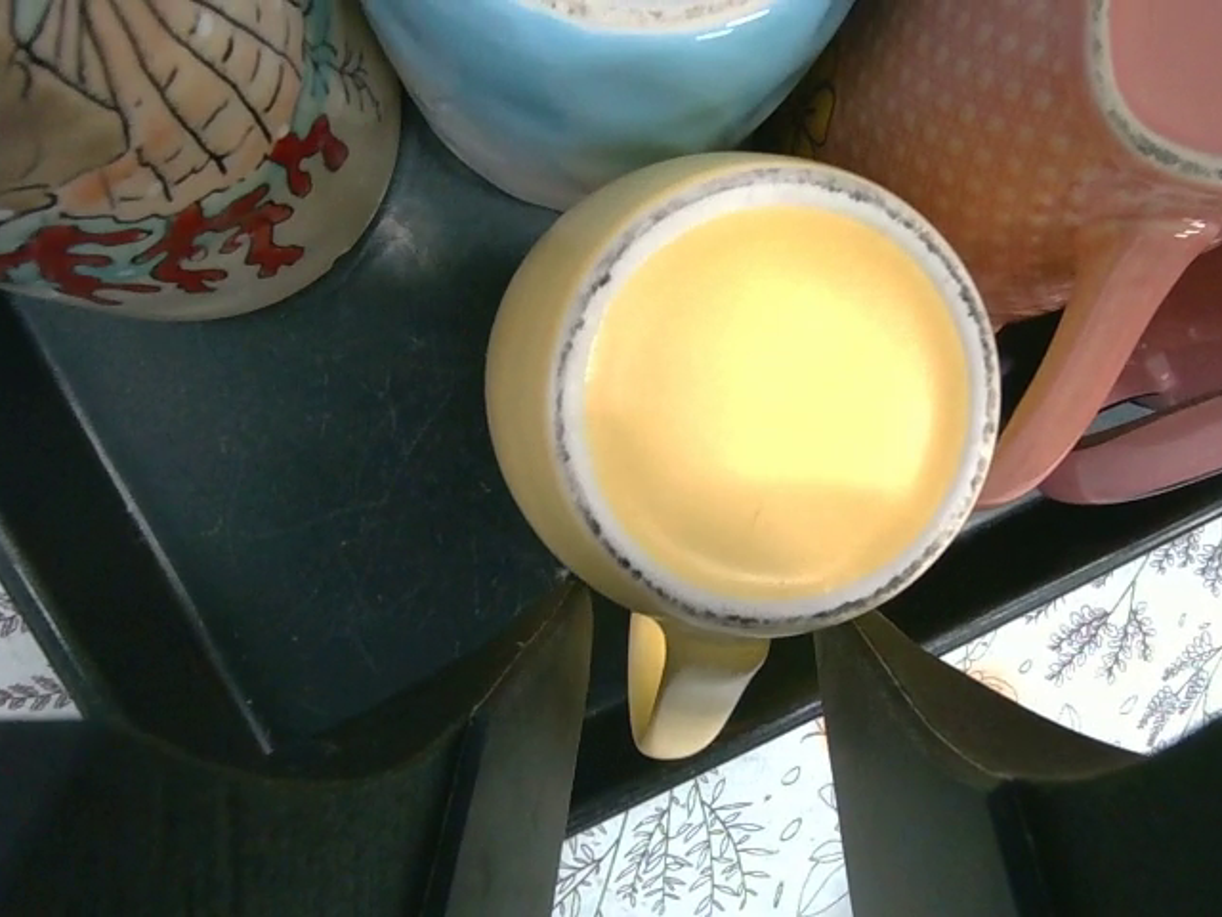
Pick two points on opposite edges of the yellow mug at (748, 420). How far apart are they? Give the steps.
Physical size ≈ 6.2 cm
Edge pixels: (533, 528), (980, 304)
Apparent size = √((980 − 533)² + (528 − 304)²) = 500 px
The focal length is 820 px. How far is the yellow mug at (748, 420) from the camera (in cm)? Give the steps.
Depth = focal length × physical size ÷ apparent size = 820 × 6.2 ÷ 500 = 10.2 cm
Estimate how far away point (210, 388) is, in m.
0.18
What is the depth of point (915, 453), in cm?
10.2
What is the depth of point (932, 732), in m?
0.07
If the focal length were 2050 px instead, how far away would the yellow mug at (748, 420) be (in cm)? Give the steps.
Depth = focal length × physical size ÷ apparent size = 2050 × 6.2 ÷ 500 = 25.4 cm
